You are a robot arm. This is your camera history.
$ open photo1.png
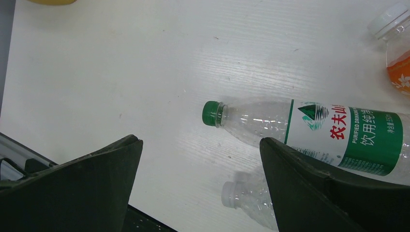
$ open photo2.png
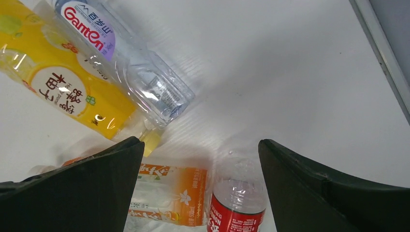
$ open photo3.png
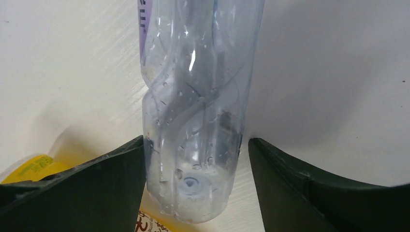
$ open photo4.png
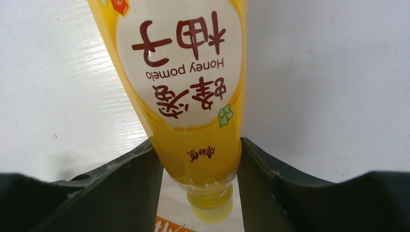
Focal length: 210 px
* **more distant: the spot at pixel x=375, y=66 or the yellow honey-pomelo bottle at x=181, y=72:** the spot at pixel x=375, y=66
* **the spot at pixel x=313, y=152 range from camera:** 15.4 cm
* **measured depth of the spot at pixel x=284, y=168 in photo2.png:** 10.2 cm
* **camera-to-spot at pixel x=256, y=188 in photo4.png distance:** 9.3 cm
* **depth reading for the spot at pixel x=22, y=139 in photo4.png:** 15.9 cm
